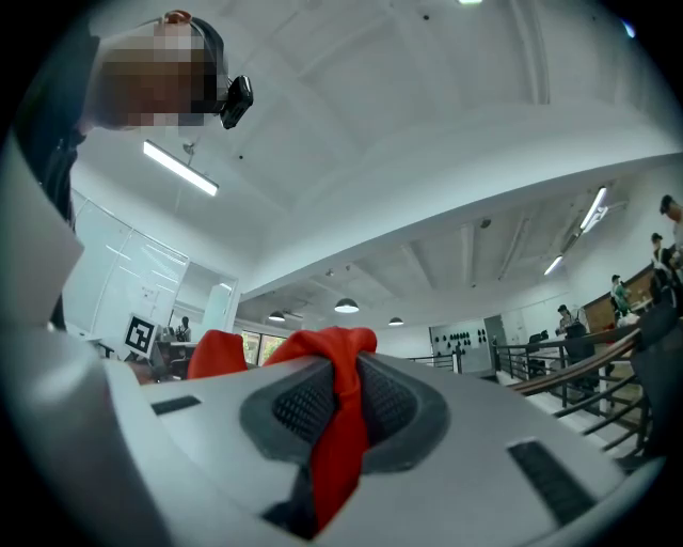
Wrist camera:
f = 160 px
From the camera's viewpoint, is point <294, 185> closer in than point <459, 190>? nope
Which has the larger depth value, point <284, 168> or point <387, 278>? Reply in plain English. Point <387, 278> is farther.
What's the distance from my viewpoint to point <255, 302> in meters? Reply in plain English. I'd estimate 5.83 m.
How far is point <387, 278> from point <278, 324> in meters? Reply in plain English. Straight line: 4.89 m.
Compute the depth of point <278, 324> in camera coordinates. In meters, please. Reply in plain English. The camera is 6.36 m from point <278, 324>.
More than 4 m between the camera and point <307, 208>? nope
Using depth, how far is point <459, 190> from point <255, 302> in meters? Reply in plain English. Just about 6.85 m.
